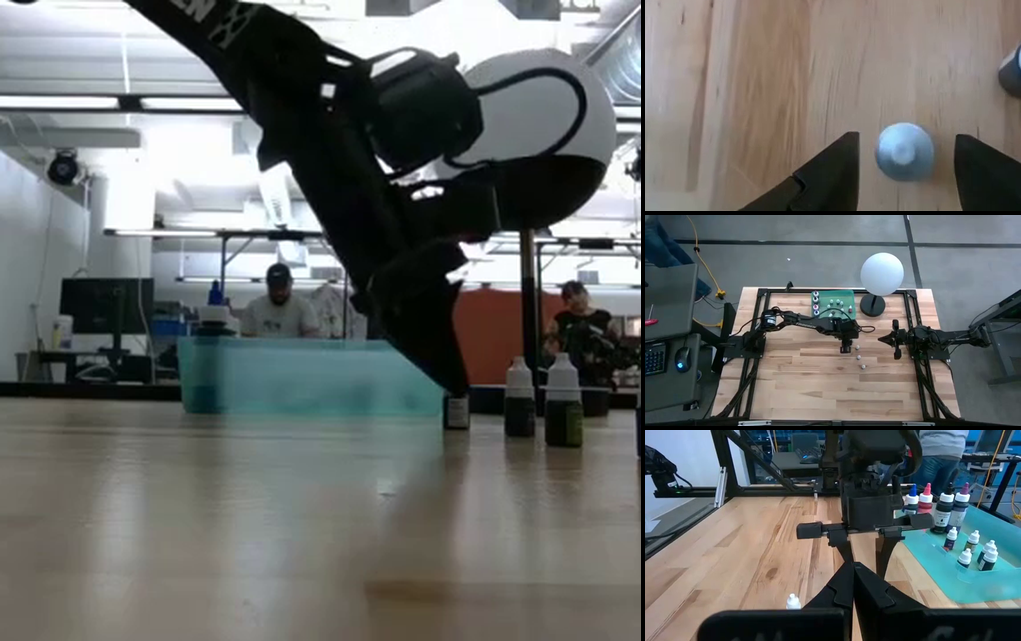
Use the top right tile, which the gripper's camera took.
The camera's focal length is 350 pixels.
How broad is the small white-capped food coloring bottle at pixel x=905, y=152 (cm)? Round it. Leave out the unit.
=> 2
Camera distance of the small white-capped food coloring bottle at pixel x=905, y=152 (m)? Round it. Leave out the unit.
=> 0.10
